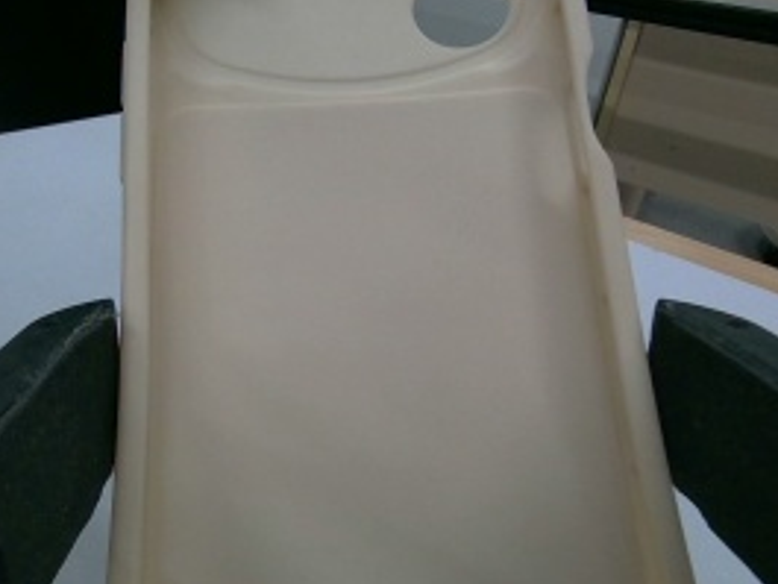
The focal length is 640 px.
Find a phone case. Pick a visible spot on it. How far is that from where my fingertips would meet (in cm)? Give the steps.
Where the fingertips would meet: pixel (375, 329), depth ≈ 11.2 cm
Phone case: pixel (397, 488), depth ≈ 9.8 cm
Forward = object depth − fingertip depth = 9.8 − 11.2 = -1.4 cm
Right of the fingertips ≈ 0.2 cm
Down from the fingertips ≈ 2.4 cm
Distance = √(forward² + right² + down²) = √((-1.4)² + 0.2² + 2.4²) = 2.8 cm
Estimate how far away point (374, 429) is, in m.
0.103
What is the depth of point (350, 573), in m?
0.094
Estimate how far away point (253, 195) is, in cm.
12.3
